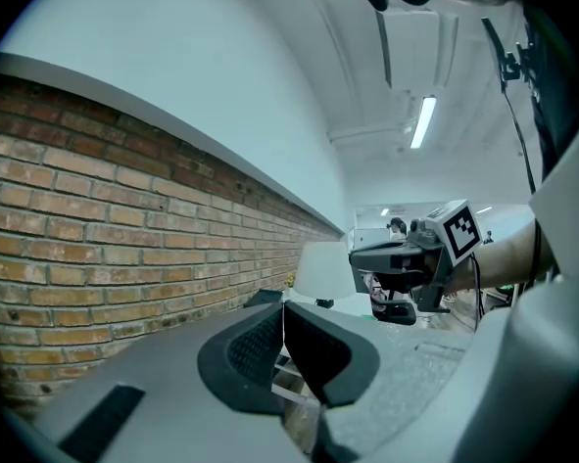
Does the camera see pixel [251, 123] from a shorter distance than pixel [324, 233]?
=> Yes.
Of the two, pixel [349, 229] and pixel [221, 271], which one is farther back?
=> Pixel [349, 229] is further away.
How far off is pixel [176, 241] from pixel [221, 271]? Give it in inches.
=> They're about 9.7 in apart.
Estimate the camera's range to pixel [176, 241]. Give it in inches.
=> Depth: 17.8 in.
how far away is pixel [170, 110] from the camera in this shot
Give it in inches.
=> That's 10.9 in.
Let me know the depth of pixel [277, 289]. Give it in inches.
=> 40.8 in, roughly.
